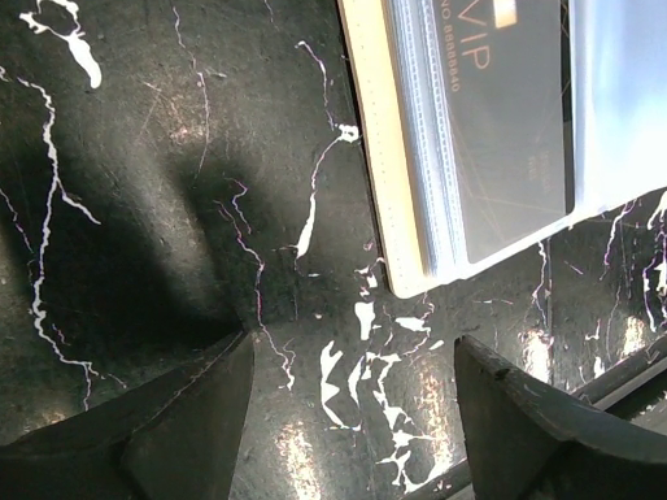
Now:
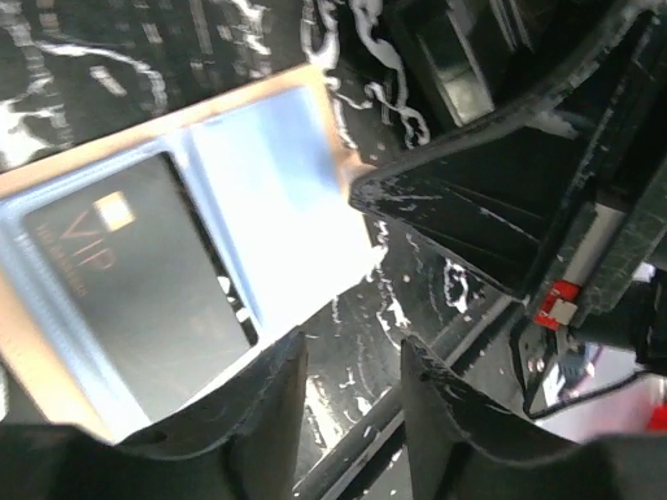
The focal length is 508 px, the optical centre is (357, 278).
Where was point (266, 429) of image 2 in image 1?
on the gripper
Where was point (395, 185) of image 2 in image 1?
out of view
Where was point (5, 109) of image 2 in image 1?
out of view
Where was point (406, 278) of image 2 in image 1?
out of view
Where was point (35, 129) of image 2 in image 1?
out of view
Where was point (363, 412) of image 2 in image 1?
[596, 374]
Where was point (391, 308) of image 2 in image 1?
[658, 267]
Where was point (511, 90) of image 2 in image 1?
out of view
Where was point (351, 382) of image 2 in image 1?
[595, 336]
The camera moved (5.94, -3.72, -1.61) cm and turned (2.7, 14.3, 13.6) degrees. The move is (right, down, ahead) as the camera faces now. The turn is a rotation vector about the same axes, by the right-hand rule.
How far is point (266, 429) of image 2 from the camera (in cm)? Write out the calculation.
In image 1: it moves with the camera, so can't triangulate
Depth ≈ 9.0 cm
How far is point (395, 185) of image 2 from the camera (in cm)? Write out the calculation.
In image 1: out of view, so can't triangulate
Depth ≈ 19.3 cm
